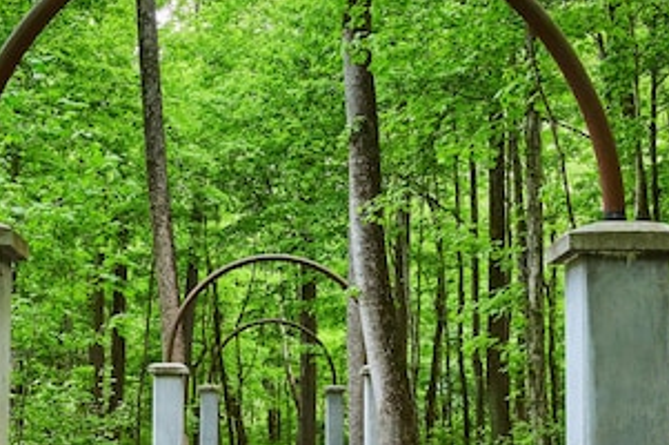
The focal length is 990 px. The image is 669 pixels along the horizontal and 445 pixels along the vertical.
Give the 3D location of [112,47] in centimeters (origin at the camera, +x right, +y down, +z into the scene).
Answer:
(-443, -345, 1992)

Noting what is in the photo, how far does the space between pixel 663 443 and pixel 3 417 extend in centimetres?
323

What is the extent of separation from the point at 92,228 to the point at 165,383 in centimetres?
654

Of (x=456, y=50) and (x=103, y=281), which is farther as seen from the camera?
(x=456, y=50)

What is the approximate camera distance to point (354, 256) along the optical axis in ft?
42.1

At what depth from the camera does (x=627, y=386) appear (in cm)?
482

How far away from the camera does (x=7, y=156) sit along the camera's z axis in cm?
889

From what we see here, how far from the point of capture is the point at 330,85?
66.0 ft

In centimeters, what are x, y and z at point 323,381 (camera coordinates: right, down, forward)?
(-42, 586, 3625)

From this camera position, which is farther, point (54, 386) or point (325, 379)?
point (325, 379)

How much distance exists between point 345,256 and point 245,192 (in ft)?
9.82

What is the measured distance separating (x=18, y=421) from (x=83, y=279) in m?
1.56

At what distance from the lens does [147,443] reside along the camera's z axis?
28650 millimetres

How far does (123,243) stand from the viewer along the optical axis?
874 inches

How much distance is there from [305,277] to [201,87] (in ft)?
18.9

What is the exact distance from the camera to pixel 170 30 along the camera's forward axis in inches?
1020

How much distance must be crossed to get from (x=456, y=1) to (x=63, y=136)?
6.21 m

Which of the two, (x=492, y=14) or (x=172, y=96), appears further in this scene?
(x=172, y=96)

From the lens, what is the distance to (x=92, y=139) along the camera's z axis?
8612mm

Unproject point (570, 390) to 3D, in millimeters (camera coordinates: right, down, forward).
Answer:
(1203, 862, 5100)

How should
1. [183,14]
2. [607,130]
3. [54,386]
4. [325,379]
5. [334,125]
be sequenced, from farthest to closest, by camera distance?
1. [325,379]
2. [183,14]
3. [334,125]
4. [54,386]
5. [607,130]

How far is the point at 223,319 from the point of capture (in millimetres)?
33557

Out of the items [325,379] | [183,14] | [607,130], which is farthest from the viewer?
[325,379]
